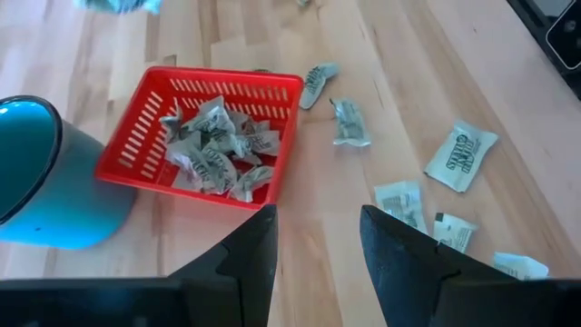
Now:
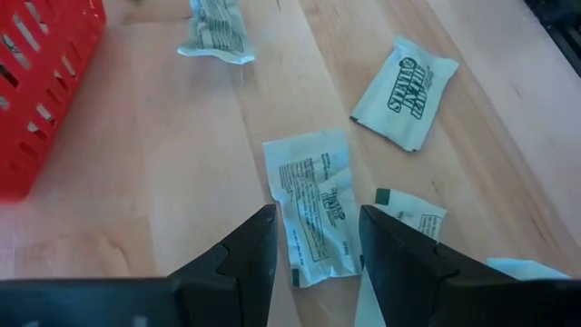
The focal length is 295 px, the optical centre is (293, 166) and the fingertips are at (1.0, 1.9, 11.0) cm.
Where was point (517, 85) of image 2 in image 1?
[548, 149]
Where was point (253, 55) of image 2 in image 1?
[369, 141]
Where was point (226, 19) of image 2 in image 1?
[354, 121]
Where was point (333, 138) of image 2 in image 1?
[411, 185]
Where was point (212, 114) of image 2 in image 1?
[348, 173]
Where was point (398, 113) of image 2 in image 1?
[453, 170]
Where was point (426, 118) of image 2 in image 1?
[471, 172]
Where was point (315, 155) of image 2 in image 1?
[401, 194]
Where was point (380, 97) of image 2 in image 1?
[442, 160]
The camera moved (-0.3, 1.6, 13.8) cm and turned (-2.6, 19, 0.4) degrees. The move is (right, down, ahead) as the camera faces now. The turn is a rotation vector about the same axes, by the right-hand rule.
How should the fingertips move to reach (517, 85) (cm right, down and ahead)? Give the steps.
Same point in image 1: (548, 149)
Lens distortion: small
Corrected for the turn = (548, 149) rotated by (2.6, -19, -0.4) degrees = (412, 139)
Shift in x = 412 - 517 = -105 px
Pixels from centre = 412 - 293 = 119 px
Depth = (focal length · move right - pixels from centre · move ahead) / shift = (295 · (-0.3) - 119 · 13.8) / (-105) = (-88.5 - 1642.2) / (-105) = -1730.7 / (-105) = 16.5 cm
Right of the camera ≈ 12.7 cm
Down from the camera ≈ -4.6 cm
Offset = (right, down, depth) - fingertips = (12.7, -4.6, 16.5) - (1.0, 1.9, 11.0) = (11.7, -6.5, 5.5) cm
Between the fingers? no
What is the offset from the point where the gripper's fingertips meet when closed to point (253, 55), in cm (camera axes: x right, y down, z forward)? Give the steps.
Same point in image 1: (369, 141)
Lens distortion: small
Corrected for the turn = (369, 141) rotated by (2.6, -19, -0.4) degrees = (269, 128)
Shift in y = 128 - 55 = 73 px
Pixels from centre = 128 - 166 = -38 px
Depth = (focal length · move down - pixels from centre · move ahead) / shift = (295 · 1.6 - (-38) · 13.8) / 73 = (472 - (-524.4)) / 73 = 996.4 / 73 = 13.6 cm
Right of the camera = (x - centre x) · depth / focal length = (253 - 293) · 13.6 / 295 = -1.8 cm
Down from the camera = (y - centre y) · depth / focal length = (55 - 166) · 13.6 / 295 = -5.1 cm
Offset = (right, down, depth) - fingertips = (-1.8, -5.1, 13.6) - (1.0, 1.9, 11.0) = (-2.8, -7.0, 2.6) cm
Between the fingers? no
